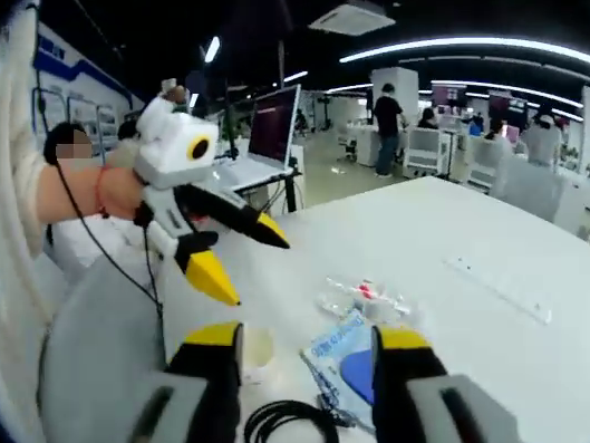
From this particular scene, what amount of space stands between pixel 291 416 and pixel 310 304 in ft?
0.68

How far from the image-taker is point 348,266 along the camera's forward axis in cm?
47.7

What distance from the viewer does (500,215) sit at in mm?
586

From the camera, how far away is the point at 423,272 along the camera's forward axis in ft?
1.38

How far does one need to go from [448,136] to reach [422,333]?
11.849 ft

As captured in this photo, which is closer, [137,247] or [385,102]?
[137,247]

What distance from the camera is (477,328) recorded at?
26.6 cm

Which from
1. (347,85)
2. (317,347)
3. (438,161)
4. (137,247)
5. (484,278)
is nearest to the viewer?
(317,347)

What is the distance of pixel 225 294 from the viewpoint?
0.16 m

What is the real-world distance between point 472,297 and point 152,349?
23.20 inches

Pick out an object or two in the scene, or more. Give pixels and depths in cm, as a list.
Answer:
- thin white strip (500, 286): 32.9 cm
- laptop (271, 126): 69.9 cm
- cup (257, 349): 22.8 cm

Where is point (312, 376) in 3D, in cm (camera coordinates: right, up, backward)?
(2.2, -20.7, -26.3)

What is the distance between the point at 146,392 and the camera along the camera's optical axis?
0.150ft

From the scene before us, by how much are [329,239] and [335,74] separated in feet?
20.47

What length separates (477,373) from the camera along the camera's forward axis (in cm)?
19.8

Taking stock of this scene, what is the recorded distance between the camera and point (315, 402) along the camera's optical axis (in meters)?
0.23

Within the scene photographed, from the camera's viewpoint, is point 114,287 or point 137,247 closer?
point 114,287

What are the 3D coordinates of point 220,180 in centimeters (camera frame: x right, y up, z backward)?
(-21.7, 12.0, -64.7)
